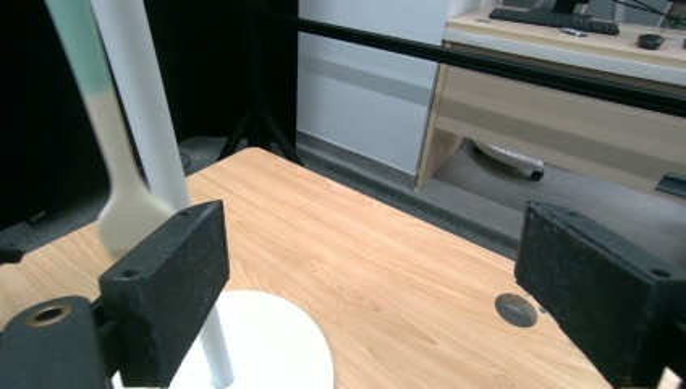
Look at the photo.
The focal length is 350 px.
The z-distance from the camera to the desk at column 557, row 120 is 119.9 centimetres.
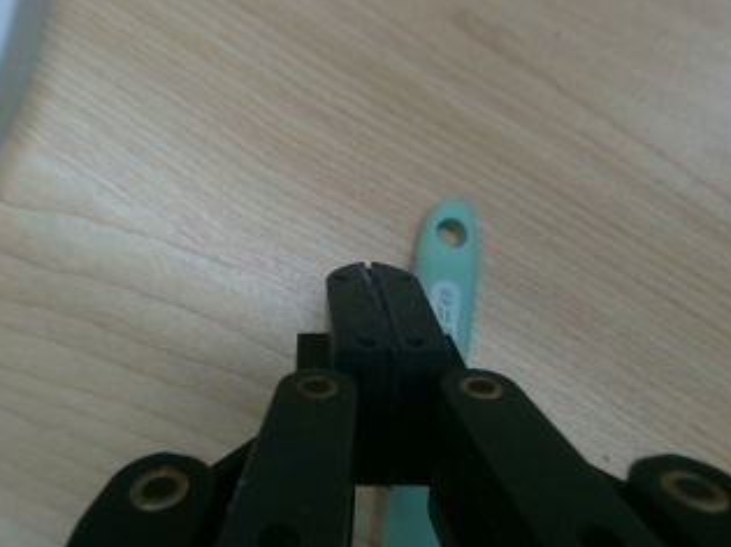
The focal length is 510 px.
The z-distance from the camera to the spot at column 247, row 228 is 12.0 centimetres.
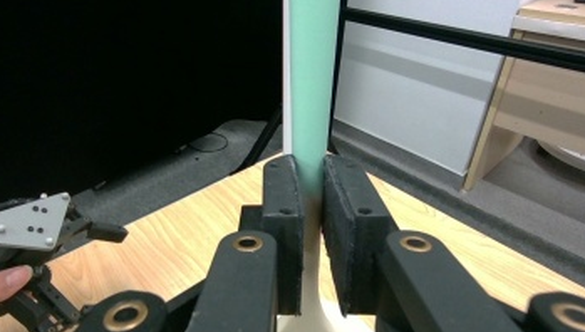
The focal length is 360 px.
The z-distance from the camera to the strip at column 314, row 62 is 8.6 centimetres.
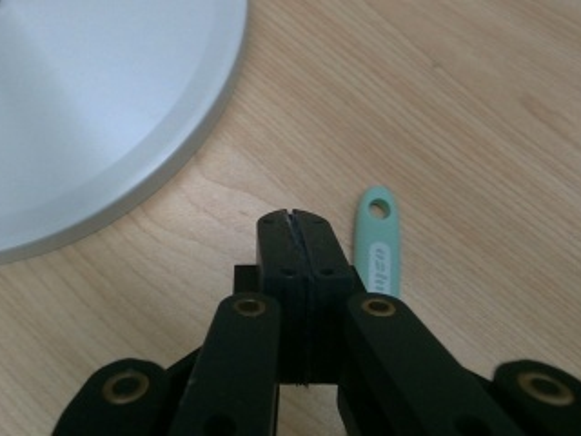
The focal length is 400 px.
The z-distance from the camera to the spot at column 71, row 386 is 11.8 centimetres.
